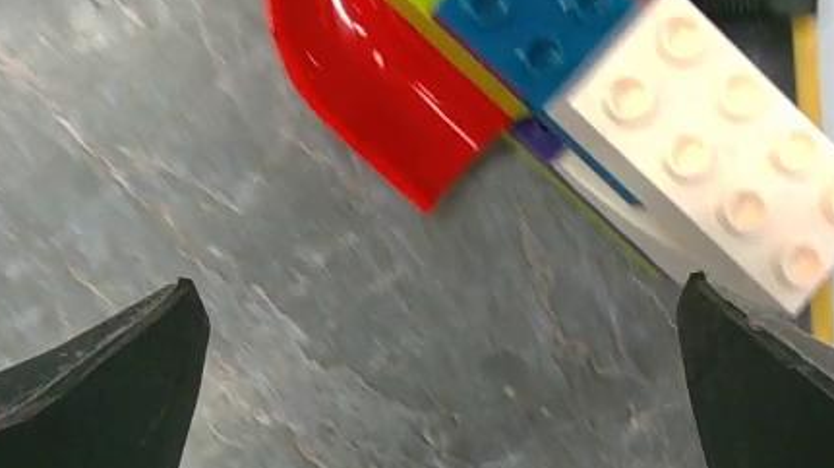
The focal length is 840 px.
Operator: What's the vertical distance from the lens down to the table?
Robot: 232 millimeters
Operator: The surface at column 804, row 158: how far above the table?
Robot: 78 millimeters
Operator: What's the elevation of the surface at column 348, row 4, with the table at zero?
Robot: 25 millimeters
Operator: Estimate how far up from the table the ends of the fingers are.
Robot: 85 millimeters
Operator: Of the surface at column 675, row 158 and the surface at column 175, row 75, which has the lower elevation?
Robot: The surface at column 175, row 75
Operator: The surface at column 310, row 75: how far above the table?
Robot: 24 millimeters
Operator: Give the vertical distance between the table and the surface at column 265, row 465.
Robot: 0 millimeters
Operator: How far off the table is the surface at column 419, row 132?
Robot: 25 millimeters
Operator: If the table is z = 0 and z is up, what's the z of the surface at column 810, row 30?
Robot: 21 millimeters
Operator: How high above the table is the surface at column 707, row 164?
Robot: 79 millimeters
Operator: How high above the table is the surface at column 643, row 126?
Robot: 76 millimeters
